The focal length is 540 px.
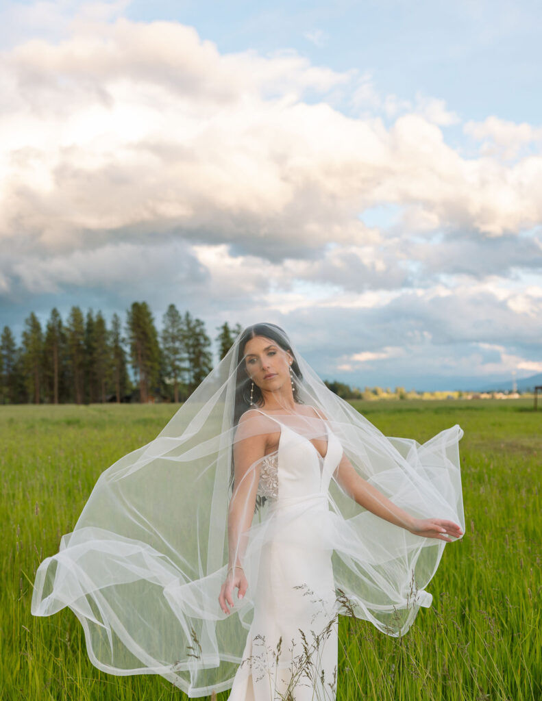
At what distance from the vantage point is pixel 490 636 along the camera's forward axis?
152 inches

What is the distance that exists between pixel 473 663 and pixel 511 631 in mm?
640

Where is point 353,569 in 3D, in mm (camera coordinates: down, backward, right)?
(1497, -3703, 565)

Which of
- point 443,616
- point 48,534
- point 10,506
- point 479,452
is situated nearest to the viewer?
point 443,616

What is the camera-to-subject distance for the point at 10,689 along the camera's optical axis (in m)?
3.63

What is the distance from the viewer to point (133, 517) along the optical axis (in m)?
3.89

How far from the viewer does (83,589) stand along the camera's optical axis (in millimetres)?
3516

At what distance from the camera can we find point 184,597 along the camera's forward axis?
3.41 meters

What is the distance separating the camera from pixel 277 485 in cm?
326

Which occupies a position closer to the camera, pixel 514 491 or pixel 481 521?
pixel 481 521

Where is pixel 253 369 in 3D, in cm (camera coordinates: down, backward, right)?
(13, -365, -12)

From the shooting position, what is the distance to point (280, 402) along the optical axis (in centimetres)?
368

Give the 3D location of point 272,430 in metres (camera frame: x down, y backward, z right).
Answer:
(0.49, -3.31, 0.01)

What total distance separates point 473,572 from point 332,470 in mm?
2431

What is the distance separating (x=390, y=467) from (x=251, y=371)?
1318mm

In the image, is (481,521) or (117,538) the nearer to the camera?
(117,538)

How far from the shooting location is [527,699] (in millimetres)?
3332

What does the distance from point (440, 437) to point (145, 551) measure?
2.56 meters

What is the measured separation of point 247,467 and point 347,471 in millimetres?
828

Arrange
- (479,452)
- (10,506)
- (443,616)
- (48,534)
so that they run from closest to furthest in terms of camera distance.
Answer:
(443,616) < (48,534) < (10,506) < (479,452)

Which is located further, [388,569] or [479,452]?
[479,452]

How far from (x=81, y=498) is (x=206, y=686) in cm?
497

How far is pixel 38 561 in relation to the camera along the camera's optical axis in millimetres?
5441
